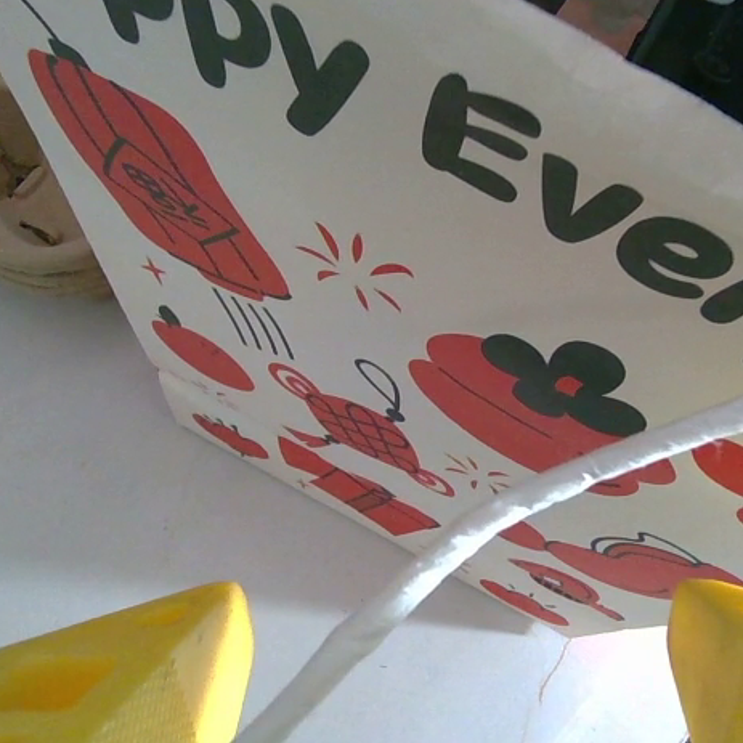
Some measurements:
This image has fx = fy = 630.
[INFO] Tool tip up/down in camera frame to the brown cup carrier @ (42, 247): Up
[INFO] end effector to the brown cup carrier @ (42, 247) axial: 6.8 inches
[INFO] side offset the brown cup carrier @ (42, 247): 6.4 inches to the left
